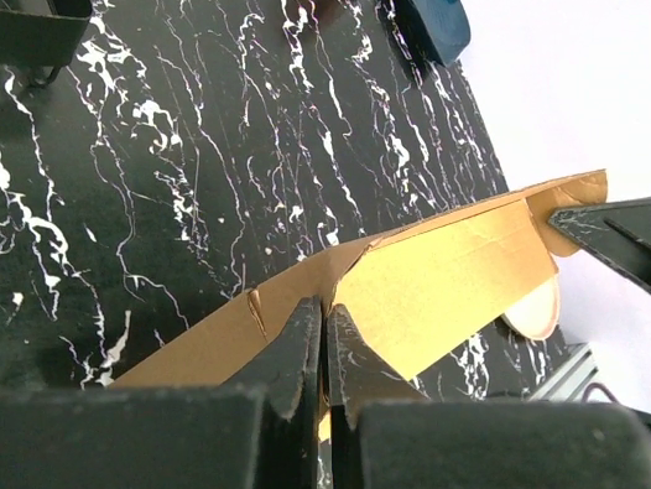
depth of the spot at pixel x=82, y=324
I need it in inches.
11.8 inches
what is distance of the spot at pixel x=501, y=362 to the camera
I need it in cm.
60.5 centimetres
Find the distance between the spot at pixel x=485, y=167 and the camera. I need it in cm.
73.8 centimetres
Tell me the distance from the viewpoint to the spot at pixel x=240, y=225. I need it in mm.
403 millimetres
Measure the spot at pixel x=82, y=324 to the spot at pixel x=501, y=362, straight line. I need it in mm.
493 millimetres
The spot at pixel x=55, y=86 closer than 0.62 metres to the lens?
yes
